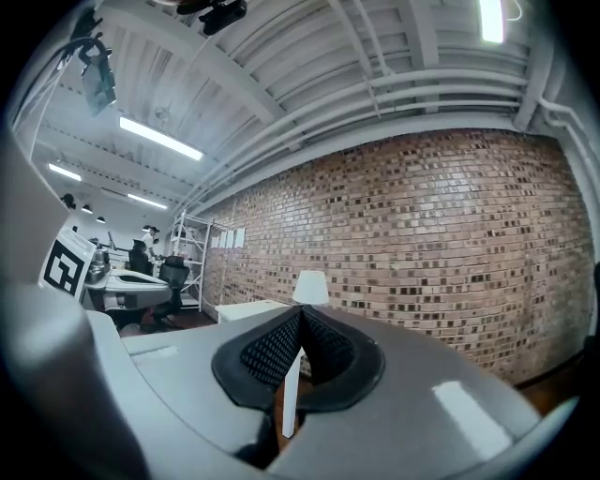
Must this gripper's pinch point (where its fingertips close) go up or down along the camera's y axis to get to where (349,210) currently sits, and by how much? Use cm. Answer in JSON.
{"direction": "up", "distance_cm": 29.4}

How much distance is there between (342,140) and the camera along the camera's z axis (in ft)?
4.570

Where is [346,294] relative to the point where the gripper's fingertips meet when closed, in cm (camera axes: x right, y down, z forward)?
(35.3, 40.6, 95.7)

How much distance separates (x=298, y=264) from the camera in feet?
4.477

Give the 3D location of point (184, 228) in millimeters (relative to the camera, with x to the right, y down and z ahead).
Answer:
(-2320, -185, 2272)

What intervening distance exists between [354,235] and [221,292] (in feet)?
7.102

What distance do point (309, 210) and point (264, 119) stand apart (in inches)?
47.23

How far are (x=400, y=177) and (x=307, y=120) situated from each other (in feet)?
4.432

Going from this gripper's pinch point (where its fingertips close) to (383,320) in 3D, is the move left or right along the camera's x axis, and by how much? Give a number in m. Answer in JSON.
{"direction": "right", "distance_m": 0.598}

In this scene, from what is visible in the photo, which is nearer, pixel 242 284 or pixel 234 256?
pixel 242 284

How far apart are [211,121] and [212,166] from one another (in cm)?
114.5

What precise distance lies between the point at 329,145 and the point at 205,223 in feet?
9.131

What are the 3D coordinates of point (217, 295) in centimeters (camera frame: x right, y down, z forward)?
(-144.2, 98.2, 207.8)

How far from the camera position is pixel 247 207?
208.2 cm

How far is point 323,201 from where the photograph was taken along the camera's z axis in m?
1.360

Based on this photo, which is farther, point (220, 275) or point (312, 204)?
point (220, 275)

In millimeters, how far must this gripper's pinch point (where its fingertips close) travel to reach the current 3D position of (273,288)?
1490

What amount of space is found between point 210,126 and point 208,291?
283.1cm

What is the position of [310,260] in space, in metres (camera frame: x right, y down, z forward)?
(0.070, 0.210, 1.306)

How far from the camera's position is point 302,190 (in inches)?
60.69

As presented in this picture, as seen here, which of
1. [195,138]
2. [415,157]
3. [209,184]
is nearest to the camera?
[415,157]

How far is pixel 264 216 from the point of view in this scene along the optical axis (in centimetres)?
179.6

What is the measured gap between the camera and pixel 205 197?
3.309 metres

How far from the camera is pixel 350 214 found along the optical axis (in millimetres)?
1190

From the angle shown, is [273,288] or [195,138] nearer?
[273,288]

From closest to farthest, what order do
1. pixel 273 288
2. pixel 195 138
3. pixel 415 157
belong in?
pixel 415 157 < pixel 273 288 < pixel 195 138

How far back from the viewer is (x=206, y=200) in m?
3.375
